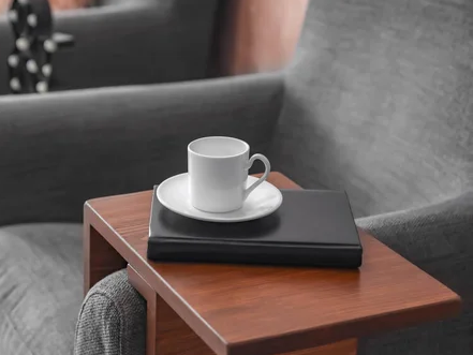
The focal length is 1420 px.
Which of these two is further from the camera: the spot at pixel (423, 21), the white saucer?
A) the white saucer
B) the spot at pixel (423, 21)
B)
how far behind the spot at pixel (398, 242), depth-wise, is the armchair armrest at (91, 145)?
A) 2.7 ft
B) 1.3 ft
B)
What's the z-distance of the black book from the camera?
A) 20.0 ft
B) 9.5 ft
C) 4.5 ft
C)
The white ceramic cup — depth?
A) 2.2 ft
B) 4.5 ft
B)
